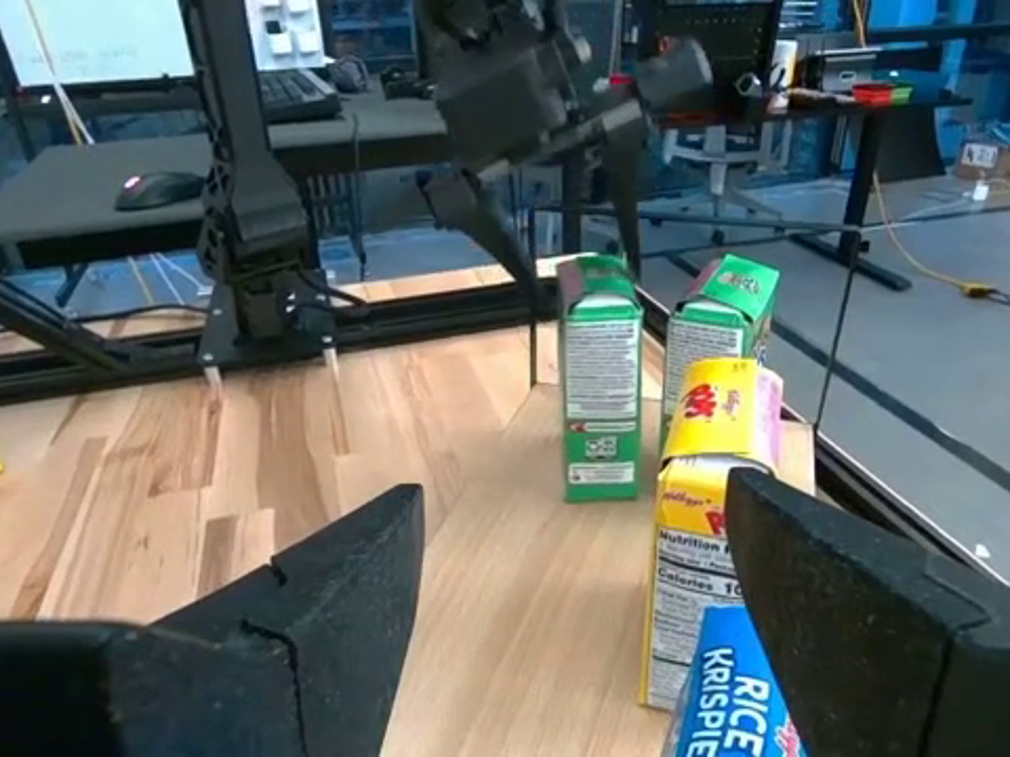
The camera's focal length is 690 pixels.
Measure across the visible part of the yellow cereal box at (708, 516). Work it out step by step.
Real size ~ 14.1 cm
Endpoints: (671, 707), (740, 359)
Size in pixels = sqrt((740 - 671)**2 + (707 - 359)**2) = 355 px
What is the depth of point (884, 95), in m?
2.65
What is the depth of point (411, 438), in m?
0.54
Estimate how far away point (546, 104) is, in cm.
32.2
